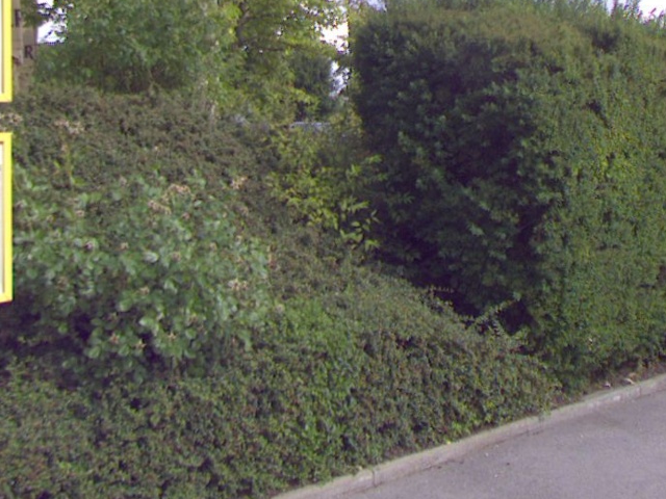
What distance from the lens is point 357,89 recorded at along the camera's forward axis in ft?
16.7

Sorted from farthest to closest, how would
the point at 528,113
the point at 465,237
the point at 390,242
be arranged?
the point at 390,242 → the point at 465,237 → the point at 528,113

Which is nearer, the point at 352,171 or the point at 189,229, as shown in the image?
the point at 189,229

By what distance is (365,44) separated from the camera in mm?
5173

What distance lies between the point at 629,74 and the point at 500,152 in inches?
29.7

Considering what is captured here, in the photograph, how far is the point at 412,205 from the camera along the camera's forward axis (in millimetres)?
5050

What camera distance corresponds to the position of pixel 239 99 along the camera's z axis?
20.0 feet

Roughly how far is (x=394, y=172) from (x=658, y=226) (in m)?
1.35

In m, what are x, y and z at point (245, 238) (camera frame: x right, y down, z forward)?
(-0.36, -0.05, 4.14)

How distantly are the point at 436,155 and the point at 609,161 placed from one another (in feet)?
2.60

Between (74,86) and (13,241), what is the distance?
1.17 metres

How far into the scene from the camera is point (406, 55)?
4.84 meters

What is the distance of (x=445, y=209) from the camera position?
4898 millimetres

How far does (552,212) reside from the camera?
4.66m

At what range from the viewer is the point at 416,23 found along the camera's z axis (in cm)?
488

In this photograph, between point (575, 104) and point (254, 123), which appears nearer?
point (575, 104)

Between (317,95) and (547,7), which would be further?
(547,7)

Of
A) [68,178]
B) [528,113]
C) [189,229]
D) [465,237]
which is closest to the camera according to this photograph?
[189,229]

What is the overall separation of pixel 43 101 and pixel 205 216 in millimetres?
942

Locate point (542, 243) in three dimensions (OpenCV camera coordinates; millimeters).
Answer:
(918, -33, 4627)

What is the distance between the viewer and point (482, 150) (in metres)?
4.82

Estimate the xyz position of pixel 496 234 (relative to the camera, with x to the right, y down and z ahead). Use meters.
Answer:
(0.74, -0.07, 4.76)

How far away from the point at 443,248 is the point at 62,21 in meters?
2.47
